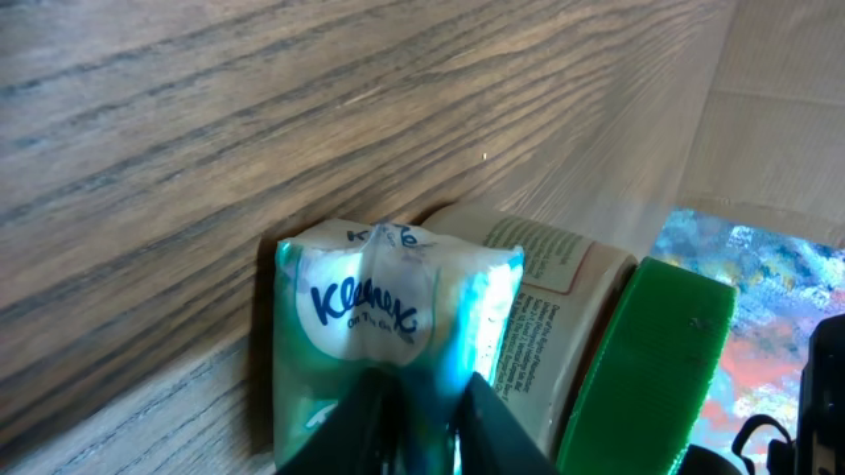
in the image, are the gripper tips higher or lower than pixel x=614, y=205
lower
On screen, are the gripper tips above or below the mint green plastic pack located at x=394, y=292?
below
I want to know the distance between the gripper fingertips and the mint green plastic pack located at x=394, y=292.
2.8 centimetres
